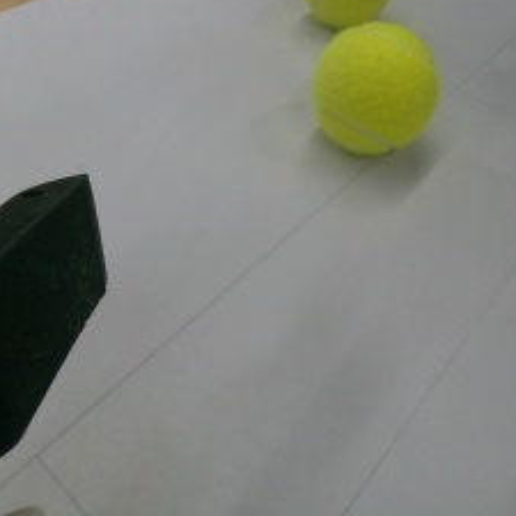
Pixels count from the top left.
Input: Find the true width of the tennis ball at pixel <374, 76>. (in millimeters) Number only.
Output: 61
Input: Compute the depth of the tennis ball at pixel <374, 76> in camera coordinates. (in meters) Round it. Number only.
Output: 0.23
